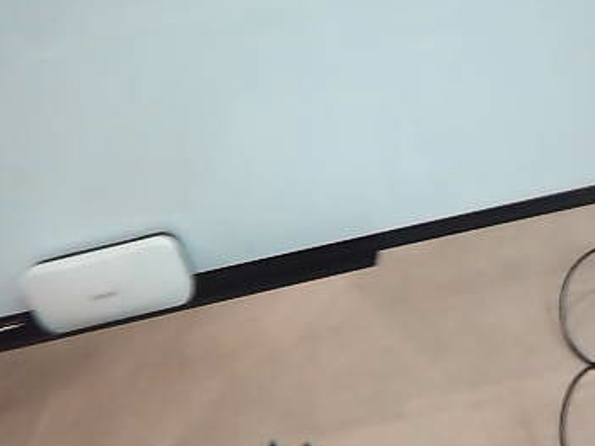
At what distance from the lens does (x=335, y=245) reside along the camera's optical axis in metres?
0.63

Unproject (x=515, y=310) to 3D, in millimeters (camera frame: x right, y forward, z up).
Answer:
(438, 1548, -177)

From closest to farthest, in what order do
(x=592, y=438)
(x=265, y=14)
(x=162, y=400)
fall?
(x=265, y=14) → (x=592, y=438) → (x=162, y=400)

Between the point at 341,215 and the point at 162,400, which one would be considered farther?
the point at 162,400

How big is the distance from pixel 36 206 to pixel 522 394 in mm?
994

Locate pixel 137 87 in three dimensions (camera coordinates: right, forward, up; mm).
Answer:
(-117, 573, 99)

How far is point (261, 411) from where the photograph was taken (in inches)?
61.21

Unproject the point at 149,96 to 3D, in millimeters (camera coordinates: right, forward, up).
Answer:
(-109, 575, 94)

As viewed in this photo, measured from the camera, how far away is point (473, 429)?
1.33m

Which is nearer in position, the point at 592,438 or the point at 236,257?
the point at 236,257

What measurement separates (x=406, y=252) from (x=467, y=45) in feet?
4.38

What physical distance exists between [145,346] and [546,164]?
4.746 feet

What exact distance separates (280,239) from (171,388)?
115.9 centimetres

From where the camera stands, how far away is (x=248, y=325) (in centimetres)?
181.2

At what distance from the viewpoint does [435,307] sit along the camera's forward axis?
1.65 meters

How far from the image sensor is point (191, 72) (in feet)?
1.85

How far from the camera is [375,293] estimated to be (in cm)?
175.7

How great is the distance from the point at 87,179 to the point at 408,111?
0.25 metres

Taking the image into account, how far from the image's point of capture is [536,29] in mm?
526

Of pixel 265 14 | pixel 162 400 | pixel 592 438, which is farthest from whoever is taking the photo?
pixel 162 400

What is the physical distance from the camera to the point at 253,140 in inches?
23.15

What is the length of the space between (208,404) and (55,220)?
3.460 feet

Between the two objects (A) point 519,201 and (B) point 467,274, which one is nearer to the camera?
(A) point 519,201
